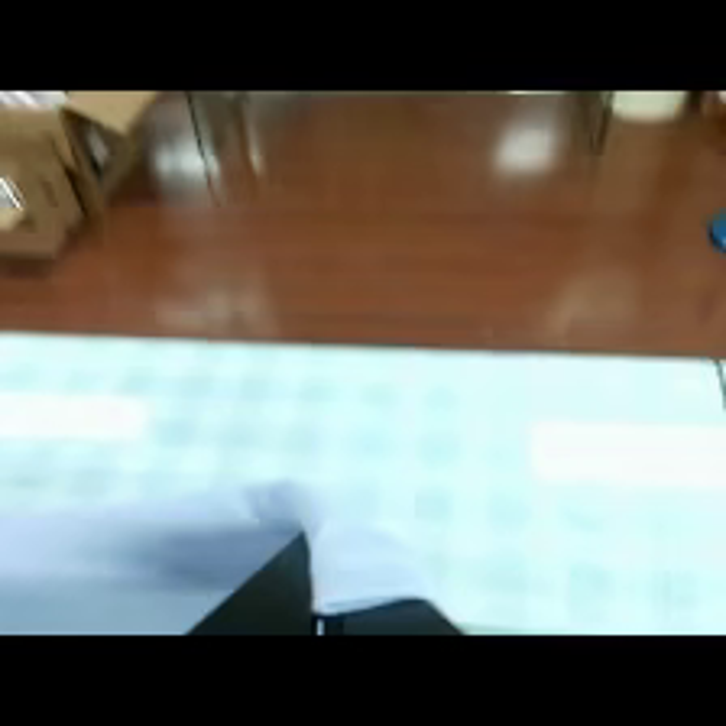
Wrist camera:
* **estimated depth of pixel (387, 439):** 850 mm
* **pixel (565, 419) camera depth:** 843 mm
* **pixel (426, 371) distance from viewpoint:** 908 mm
